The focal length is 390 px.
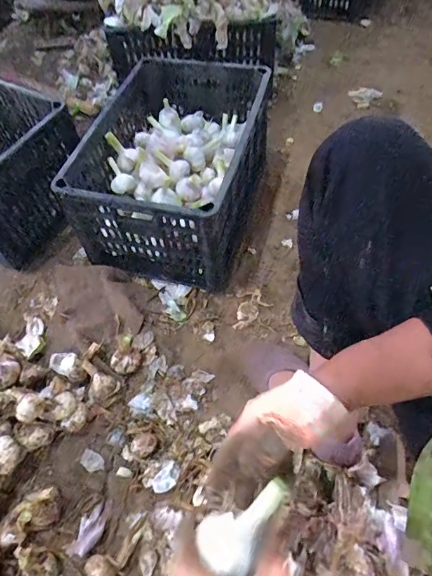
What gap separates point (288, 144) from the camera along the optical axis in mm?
1034

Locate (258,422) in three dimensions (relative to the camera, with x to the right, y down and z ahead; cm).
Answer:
(3.7, 11.6, 34.1)

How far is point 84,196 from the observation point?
66.3 centimetres

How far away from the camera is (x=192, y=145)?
86.9cm

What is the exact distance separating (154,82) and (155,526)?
0.87m

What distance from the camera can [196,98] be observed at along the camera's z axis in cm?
94.3

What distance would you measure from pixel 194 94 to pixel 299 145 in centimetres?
30.3

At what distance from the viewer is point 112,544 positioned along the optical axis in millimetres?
593

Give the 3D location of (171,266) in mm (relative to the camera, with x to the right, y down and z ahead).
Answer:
(-90, -43, 789)

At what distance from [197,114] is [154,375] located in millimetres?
617

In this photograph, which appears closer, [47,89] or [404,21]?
[47,89]

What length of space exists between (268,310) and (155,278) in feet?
0.80

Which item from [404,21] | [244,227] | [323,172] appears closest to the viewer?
[323,172]

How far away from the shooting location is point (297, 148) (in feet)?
3.41

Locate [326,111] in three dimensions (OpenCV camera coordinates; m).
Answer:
(0.309, -0.494, 1.102)

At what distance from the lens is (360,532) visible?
0.53 m

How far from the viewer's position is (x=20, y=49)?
1.40m

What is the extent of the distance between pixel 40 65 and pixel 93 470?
1383mm

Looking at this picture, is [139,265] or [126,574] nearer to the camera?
[126,574]

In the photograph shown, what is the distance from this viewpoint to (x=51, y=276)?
84.3 centimetres

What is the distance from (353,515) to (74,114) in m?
1.19

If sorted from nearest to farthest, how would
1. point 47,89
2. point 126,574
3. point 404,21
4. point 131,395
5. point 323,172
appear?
1. point 323,172
2. point 126,574
3. point 131,395
4. point 47,89
5. point 404,21

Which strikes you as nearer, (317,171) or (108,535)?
(317,171)
